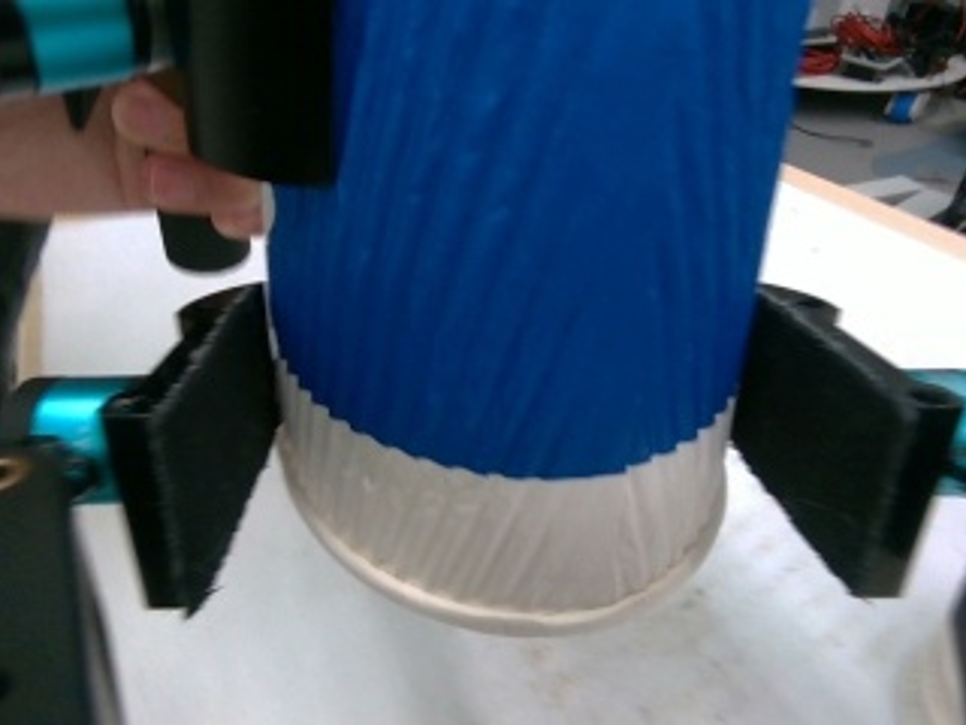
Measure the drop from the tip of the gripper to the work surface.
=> I'd estimate 13.0 cm.
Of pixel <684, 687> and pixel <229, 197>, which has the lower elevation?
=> Pixel <684, 687> is lower.
